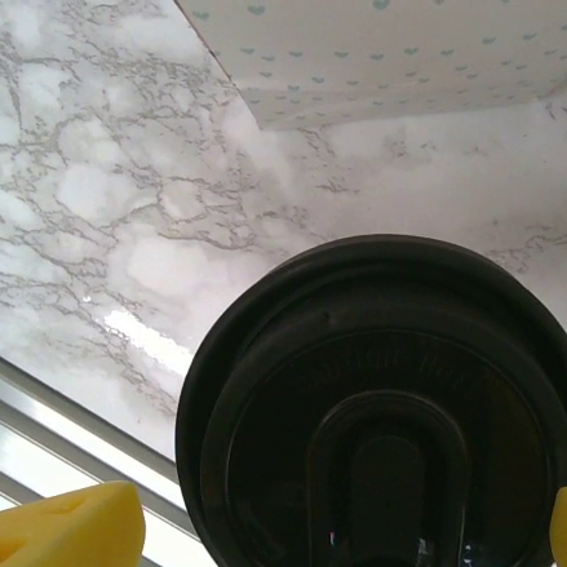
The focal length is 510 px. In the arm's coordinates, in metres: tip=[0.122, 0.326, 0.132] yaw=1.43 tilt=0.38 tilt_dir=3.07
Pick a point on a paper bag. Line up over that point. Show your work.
Paper bag: pixel (410, 52)
Spot straight below the gripper: (347, 505)
Error right in the image ≈ 0.015 m
Error up in the image ≈ 0.099 m
Image right, in the arm's axes = (cos(yaw), sin(yaw)) = (cos(1.43), sin(1.43)) = (0.140, 0.990)
Image up, in the arm's axes = (-sin(yaw), cos(yaw)) = (-0.990, 0.140)
Move = error right × image right + error up × image up = 0.015 × (0.140, 0.990) + 0.099 × (-0.990, 0.140) = (-0.096, 0.029) m
Target = tip + move = (0.122, 0.326) + (-0.096, 0.029) = (0.026, 0.355) m
Length of the move = √((-0.096)² + 0.029²) = 0.100 m
Lined up before moving (within 0.02 m)? 0.100 ≥ 0.02, so no
